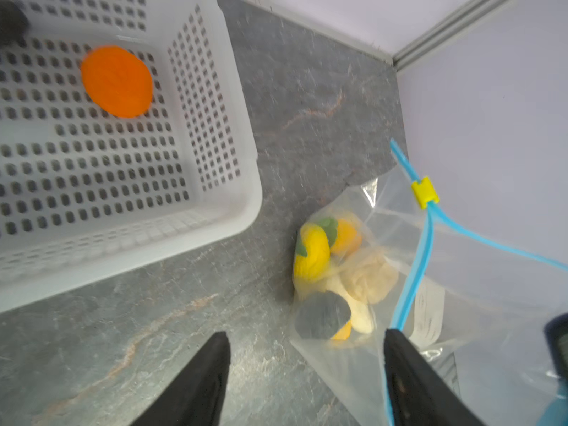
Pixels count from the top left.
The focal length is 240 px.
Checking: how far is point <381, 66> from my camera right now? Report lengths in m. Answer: ~0.557 m
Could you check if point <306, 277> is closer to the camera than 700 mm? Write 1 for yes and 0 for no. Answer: 1
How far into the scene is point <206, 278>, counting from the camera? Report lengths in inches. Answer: ~12.2 in
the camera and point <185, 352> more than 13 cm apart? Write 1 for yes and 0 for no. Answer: 1
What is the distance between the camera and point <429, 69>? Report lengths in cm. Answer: ~56.8 cm
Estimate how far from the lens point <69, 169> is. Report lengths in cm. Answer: ~25.0 cm
